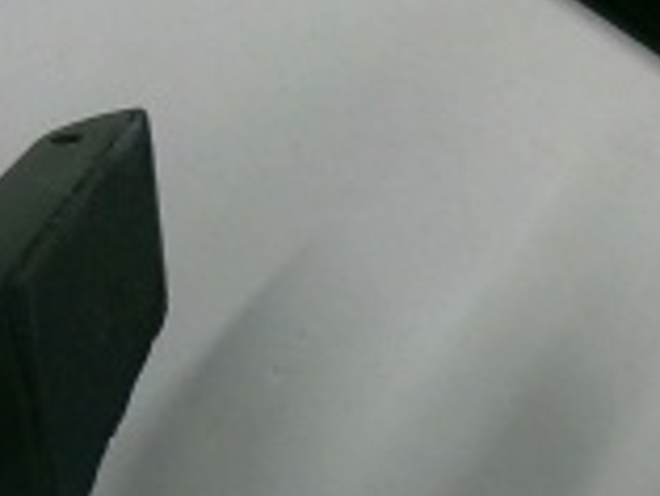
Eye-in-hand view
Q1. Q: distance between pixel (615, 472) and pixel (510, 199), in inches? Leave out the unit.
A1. 1.7

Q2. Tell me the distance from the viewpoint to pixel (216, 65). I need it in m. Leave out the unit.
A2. 0.144

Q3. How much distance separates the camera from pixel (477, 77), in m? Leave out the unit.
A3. 0.148

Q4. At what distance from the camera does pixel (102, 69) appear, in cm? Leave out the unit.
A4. 14.1

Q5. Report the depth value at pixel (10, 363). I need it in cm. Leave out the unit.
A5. 7.0

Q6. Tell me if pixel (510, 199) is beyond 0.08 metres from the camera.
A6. Yes

